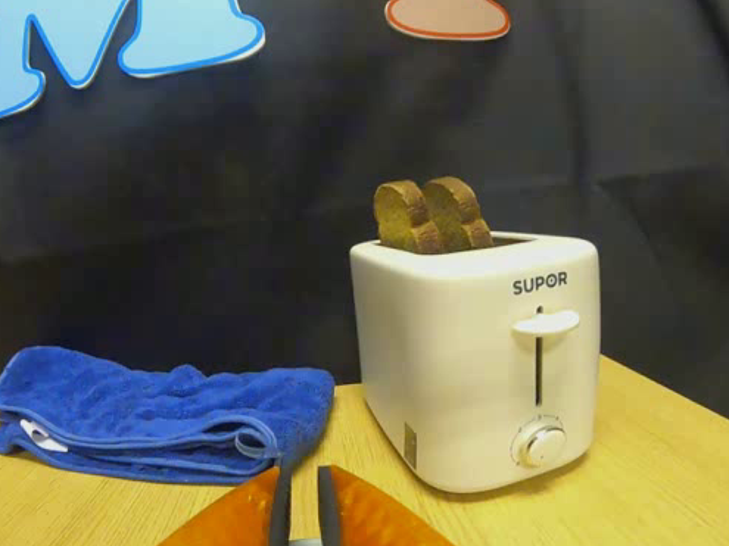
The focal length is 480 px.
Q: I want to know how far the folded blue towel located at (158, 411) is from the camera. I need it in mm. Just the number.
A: 343
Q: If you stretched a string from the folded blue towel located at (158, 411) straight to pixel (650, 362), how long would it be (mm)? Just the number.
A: 528
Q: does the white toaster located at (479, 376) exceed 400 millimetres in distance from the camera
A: No
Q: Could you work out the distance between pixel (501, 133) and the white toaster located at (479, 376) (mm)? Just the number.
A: 341
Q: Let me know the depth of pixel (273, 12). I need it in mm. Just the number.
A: 398
